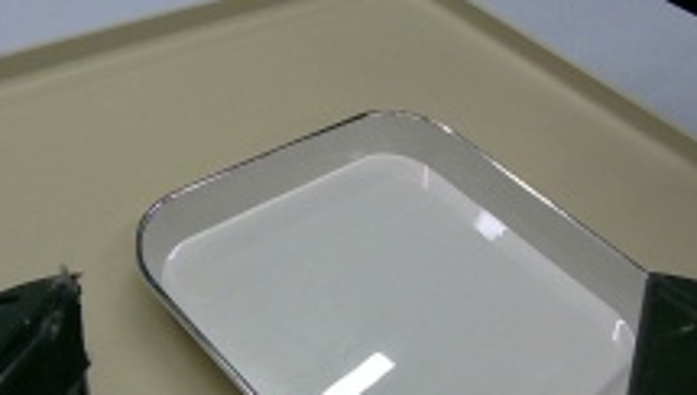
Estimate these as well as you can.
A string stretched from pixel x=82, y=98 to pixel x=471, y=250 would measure 19 cm.
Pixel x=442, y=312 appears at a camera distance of 27 cm.
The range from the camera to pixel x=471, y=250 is 30 cm.
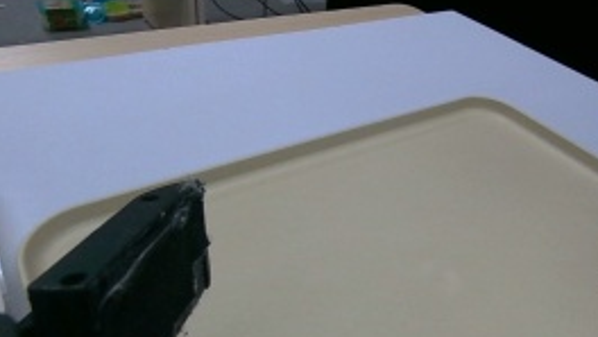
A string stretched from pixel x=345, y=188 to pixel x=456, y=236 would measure 8 cm.
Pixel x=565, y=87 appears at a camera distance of 48 cm.
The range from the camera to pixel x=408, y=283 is 29 cm.
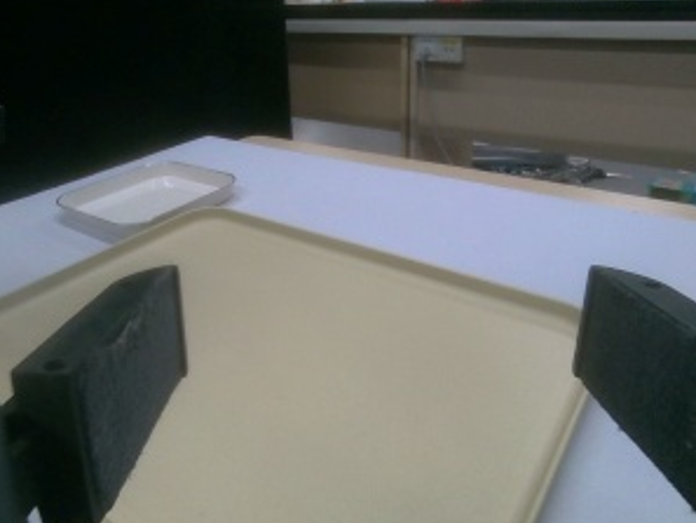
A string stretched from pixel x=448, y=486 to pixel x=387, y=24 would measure 99 cm.
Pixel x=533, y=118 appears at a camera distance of 100 cm.
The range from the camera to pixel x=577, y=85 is 93 cm.
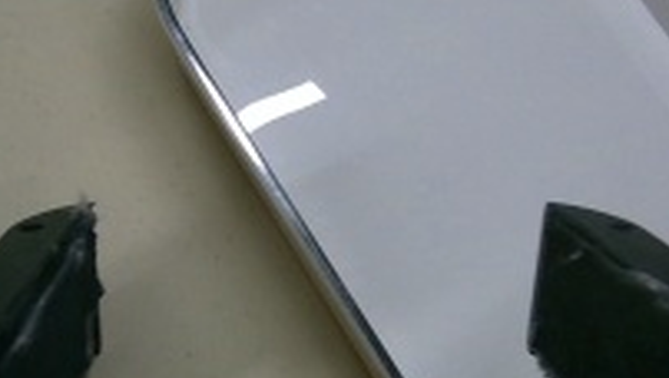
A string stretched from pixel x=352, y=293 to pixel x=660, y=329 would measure 8 cm.
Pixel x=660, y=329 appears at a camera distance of 8 cm.
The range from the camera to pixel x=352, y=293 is 16 cm.
